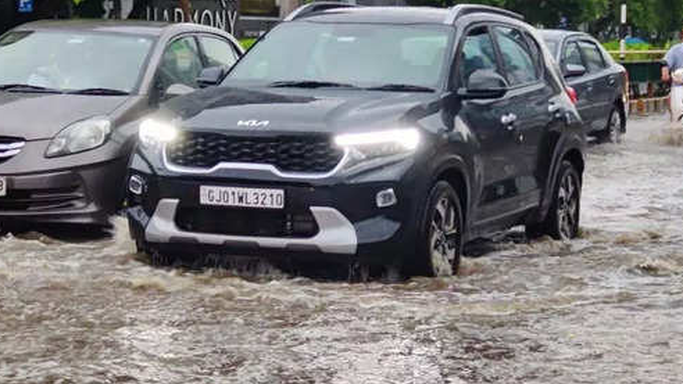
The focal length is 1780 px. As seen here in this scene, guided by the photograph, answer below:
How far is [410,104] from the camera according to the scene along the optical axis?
33.8 feet

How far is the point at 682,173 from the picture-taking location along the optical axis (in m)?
19.2

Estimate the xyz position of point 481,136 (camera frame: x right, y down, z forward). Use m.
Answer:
(0.85, -0.34, 10.91)

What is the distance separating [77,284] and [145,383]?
2.78m

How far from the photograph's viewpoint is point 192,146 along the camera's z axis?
10102 millimetres

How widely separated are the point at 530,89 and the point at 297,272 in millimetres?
2533

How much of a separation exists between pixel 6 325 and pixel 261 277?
81.8 inches

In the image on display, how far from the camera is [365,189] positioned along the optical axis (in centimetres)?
977

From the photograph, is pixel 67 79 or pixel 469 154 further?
pixel 67 79

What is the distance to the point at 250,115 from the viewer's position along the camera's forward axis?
10083mm

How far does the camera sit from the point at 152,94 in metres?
12.8

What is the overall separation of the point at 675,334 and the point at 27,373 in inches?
125

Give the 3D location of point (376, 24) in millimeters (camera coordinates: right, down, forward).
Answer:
(227, -1076, 11426)

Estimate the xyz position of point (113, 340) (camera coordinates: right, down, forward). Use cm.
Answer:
(-105, 68, 816)

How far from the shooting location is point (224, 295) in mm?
9520

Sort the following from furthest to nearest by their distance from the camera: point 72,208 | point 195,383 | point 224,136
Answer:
point 72,208 > point 224,136 > point 195,383

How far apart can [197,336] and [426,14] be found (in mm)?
3896

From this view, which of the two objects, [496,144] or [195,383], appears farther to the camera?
[496,144]

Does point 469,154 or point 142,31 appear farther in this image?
point 142,31

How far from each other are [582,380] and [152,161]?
12.1 feet

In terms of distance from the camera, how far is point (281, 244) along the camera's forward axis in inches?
387

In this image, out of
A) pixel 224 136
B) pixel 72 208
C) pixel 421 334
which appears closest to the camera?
pixel 421 334

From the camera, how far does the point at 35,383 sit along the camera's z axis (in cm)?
712
